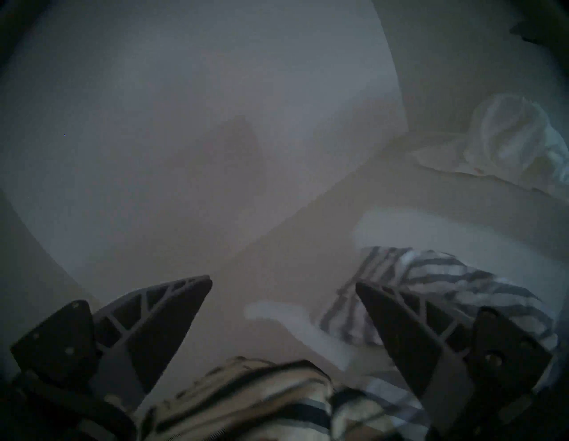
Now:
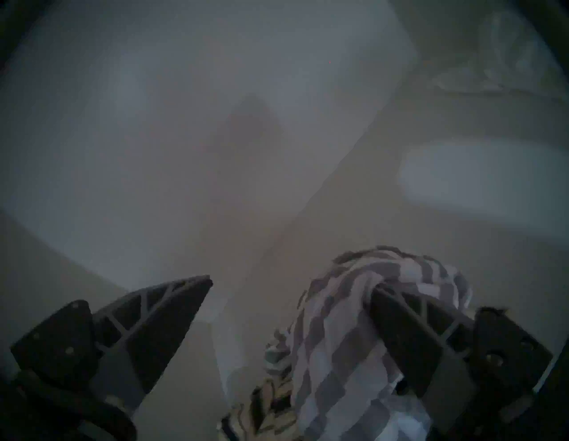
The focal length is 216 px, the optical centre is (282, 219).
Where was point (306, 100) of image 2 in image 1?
[290, 139]
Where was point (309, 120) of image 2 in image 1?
[287, 159]
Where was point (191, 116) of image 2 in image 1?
[175, 120]
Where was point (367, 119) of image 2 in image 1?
[343, 172]
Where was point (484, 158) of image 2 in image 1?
[438, 235]
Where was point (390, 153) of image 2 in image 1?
[353, 208]
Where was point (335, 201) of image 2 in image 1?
[291, 240]
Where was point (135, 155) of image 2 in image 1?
[110, 141]
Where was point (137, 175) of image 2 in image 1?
[104, 160]
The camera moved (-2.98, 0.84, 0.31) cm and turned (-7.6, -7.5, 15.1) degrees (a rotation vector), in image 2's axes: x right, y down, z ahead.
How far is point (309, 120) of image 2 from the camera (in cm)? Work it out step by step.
Same point in image 1: (287, 159)
Lens distortion: small
With the camera's turn undone = (287, 159) rotated by (7.6, 7.5, -15.1) degrees = (295, 124)
Disparity in x = 295 − 309 = -14 px
Pixels from centre = 295 − 282 = 13 px
Depth = (focal length × move right − pixels from centre × move ahead) / disparity = (216 × (-2.98) − 13 × 0.31) / (-14) = (-643.68 − 4.03) / (-14) = -647.71 / (-14) = 46.3 cm
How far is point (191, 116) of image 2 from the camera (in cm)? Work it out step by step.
Same point in image 1: (175, 120)
Lens distortion: too large to triangulate
Depth ≈ 37.6 cm
